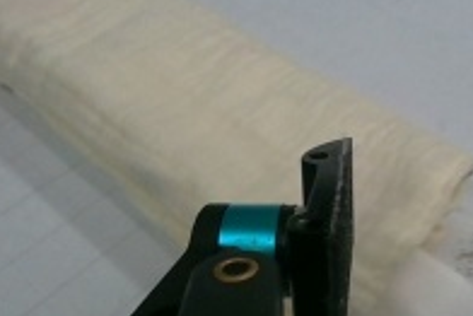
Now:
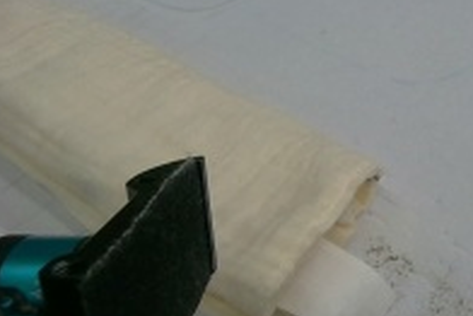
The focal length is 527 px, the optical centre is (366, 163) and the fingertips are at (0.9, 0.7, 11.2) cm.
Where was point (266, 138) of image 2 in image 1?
[346, 125]
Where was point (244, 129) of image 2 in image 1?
[321, 113]
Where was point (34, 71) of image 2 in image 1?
[93, 44]
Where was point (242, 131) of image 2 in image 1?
[318, 116]
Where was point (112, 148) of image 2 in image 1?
[175, 135]
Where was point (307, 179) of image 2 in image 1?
[395, 177]
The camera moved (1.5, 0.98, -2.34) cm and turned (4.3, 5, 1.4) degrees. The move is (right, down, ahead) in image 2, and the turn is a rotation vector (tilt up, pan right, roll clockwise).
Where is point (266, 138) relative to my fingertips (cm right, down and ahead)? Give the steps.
In image 1: (346, 125)
Lens distortion: small
Without the rotation = (346, 125) rotated by (-4.3, -5, -1.4) degrees = (299, 166)
Parallax in x = 299 - 266 = 33 px
Pixels from centre = 299 - 366 = -67 px
Depth = (focal length × move right - pixels from centre × move ahead) / parallax = (527 × 1.5 - (-67) × (-2.34)) / 33 = (790.5 - 156.78) / 33 = 633.72 / 33 = 19.2 cm
Right of the camera = (x - centre x) × depth / focal length = (266 - 366) × 19.2 / 527 = -3.6 cm
Down from the camera = (y - centre y) × depth / focal length = (138 - 163) × 19.2 / 527 = -0.9 cm
From the fingertips = (right, down, depth) - fingertips = (-3.6, -0.9, 19.2) - (0.9, 0.7, 11.2) = (-4.5, -1.6, 8.0) cm
Is that point where the fingertips would close? no
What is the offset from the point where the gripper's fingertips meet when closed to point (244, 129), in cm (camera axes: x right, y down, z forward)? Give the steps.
In image 1: (321, 113)
Lens distortion: small
Without the rotation = (321, 113) rotated by (-4.3, -5, -1.4) degrees = (274, 154)
Parallax in x = 274 - 244 = 30 px
Pixels from centre = 274 - 366 = -92 px
Depth = (focal length × move right - pixels from centre × move ahead) / parallax = (527 × 1.5 - (-92) × (-2.34)) / 30 = (790.5 - 215.28) / 30 = 575.22 / 30 = 19.2 cm
Right of the camera = (x - centre x) × depth / focal length = (244 - 366) × 19.2 / 527 = -4.4 cm
Down from the camera = (y - centre y) × depth / focal length = (129 - 163) × 19.2 / 527 = -1.2 cm
From the fingertips = (right, down, depth) - fingertips = (-4.4, -1.2, 19.2) - (0.9, 0.7, 11.2) = (-5.3, -1.9, 8.0) cm
Is that point where the fingertips would close? no
